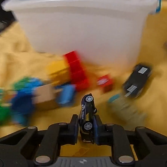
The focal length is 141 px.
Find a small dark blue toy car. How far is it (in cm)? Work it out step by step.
Pixel: (87, 114)
Edges: (85, 142), (89, 93)
Size in pixels = sqrt((89 - 85)^2 + (142 - 93)^2) = 49 px
Actual size: about 4.8 cm
Distance from the camera = focal length * actual size / size in pixels = 141 * 4.8 / 49 = 13.8 cm
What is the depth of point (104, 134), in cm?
9.5
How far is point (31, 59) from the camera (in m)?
0.263
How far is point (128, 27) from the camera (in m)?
0.155
